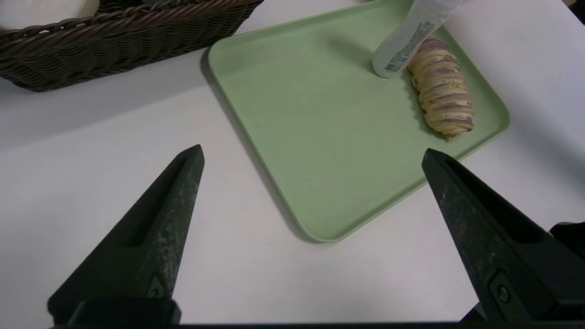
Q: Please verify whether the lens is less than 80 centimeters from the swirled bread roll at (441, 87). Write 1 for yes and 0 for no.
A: 1
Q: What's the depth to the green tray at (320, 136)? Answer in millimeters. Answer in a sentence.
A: The green tray at (320, 136) appears at a camera distance of 349 millimeters.
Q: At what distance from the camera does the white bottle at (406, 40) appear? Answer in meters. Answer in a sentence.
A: Relative to the camera, the white bottle at (406, 40) sits at a depth of 0.349 meters.
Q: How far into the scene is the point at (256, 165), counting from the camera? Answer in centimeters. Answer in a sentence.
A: Relative to the camera, the point at (256, 165) sits at a depth of 32.0 centimeters.
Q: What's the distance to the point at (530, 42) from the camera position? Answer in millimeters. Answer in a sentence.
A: The depth of the point at (530, 42) is 540 millimeters.
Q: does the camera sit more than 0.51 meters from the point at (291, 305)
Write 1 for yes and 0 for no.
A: 0
